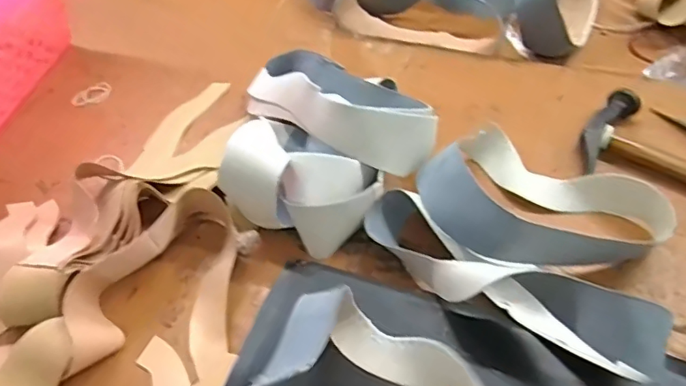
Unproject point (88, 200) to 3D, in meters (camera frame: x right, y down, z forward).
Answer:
(-0.273, 0.008, 0.557)

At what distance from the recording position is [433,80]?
67.6 centimetres

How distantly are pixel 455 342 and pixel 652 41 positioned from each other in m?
0.552

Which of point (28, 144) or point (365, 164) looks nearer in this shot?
point (365, 164)

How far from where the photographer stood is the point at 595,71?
0.674 m

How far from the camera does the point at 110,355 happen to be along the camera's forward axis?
17.61 inches

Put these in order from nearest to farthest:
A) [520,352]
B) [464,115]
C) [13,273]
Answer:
[520,352] → [13,273] → [464,115]

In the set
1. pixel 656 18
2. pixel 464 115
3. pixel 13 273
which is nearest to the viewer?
pixel 13 273

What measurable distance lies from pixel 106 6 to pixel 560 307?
0.782 m

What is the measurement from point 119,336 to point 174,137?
0.867 ft

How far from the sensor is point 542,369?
40.6 centimetres

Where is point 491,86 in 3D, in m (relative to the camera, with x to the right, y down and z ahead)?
(0.183, -0.131, 0.655)

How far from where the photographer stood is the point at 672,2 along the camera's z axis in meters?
0.712

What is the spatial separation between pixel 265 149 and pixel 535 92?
35.4cm

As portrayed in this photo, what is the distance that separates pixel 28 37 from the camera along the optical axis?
26.24 inches

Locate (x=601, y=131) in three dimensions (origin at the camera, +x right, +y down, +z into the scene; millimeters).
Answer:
(271, -64, 562)

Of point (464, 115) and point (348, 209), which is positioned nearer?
point (348, 209)

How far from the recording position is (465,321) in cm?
43.4

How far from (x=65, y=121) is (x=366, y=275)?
454 mm

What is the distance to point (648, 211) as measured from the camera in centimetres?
47.6

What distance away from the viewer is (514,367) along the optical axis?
40.6 centimetres

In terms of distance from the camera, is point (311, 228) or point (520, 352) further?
point (311, 228)

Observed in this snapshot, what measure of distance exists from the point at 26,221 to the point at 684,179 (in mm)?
661
